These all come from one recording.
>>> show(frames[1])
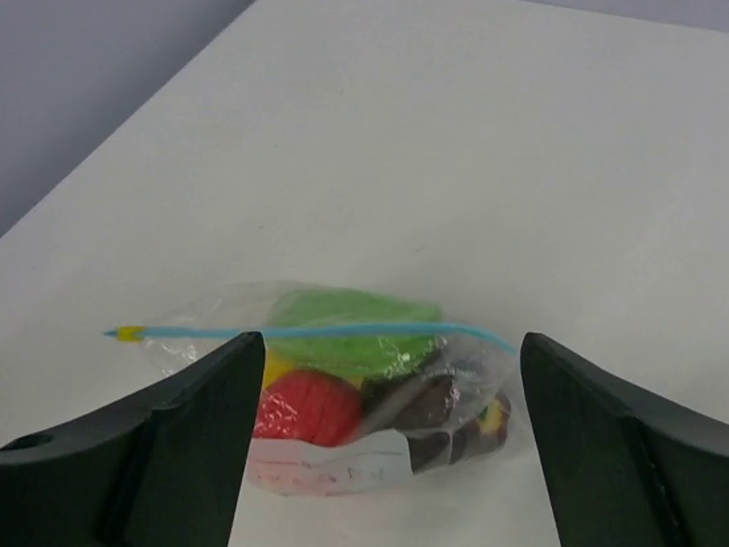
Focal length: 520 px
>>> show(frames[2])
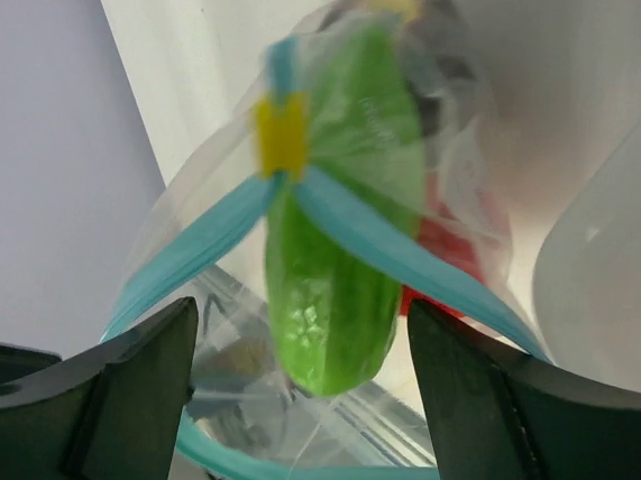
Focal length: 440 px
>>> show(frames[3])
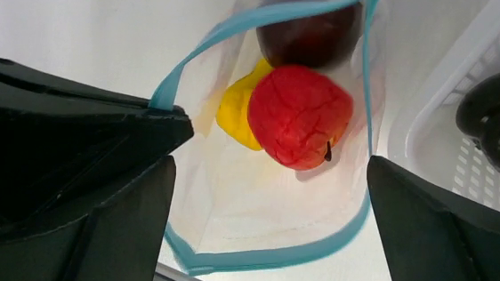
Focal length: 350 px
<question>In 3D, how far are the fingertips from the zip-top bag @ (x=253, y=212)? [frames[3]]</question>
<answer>22.7 cm</answer>
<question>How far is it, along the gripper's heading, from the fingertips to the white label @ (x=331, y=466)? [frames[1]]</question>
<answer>1.3 cm</answer>
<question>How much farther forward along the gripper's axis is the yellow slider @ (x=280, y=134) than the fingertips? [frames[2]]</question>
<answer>2.3 cm</answer>
